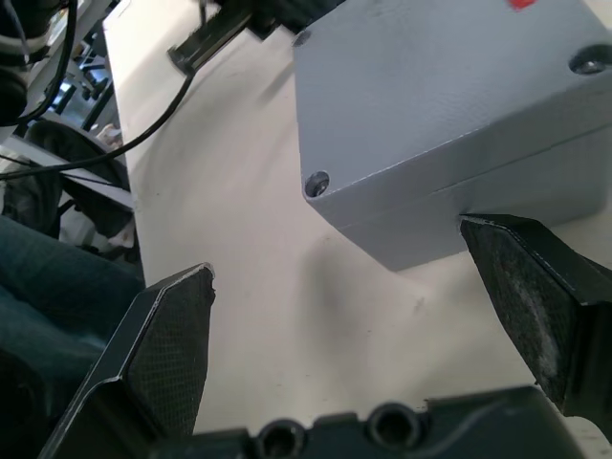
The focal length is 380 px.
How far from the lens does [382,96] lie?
0.09 metres

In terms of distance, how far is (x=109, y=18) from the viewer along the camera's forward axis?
444mm

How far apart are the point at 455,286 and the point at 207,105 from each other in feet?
0.64

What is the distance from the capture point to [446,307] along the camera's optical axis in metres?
0.12

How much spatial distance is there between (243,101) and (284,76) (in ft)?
0.10

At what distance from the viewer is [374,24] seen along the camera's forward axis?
0.11 m

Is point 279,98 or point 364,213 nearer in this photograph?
point 364,213

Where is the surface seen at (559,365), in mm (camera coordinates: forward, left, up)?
(65, -45, -25)

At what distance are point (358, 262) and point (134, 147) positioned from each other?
201mm

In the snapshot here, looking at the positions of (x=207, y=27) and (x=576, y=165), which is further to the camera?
(x=207, y=27)

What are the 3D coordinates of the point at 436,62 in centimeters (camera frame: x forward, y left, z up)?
(9.0, -3.1, 3.9)

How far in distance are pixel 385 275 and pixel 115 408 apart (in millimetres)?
91

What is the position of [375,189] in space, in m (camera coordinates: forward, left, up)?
(0.087, -0.016, 0.008)

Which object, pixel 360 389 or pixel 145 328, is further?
pixel 360 389

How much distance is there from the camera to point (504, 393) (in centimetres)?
4.9

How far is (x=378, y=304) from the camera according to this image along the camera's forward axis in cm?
12.6

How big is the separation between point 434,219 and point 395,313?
0.04 m

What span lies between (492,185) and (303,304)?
0.08 metres

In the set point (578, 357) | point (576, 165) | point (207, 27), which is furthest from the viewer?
point (207, 27)

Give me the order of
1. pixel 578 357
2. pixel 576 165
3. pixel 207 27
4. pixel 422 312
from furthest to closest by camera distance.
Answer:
pixel 207 27 → pixel 422 312 → pixel 576 165 → pixel 578 357

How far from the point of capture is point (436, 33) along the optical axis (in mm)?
95

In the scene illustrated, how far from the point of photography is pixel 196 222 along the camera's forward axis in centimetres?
19.4

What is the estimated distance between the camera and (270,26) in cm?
19.0
